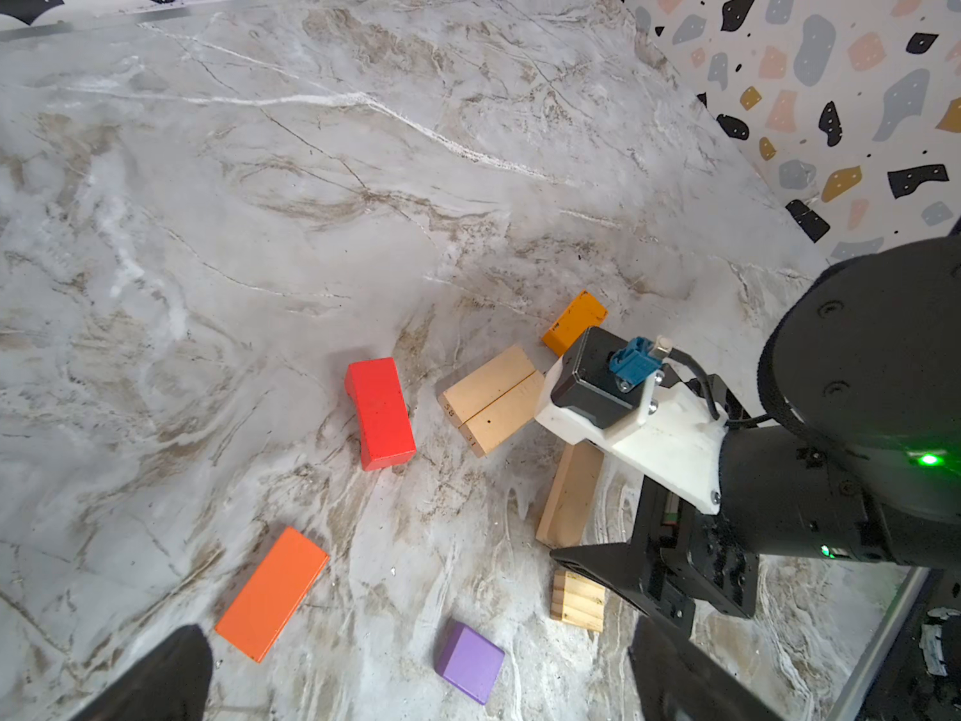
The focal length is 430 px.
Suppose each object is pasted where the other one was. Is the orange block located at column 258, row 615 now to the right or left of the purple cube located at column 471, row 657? right
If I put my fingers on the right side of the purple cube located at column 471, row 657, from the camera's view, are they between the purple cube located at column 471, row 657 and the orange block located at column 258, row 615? no
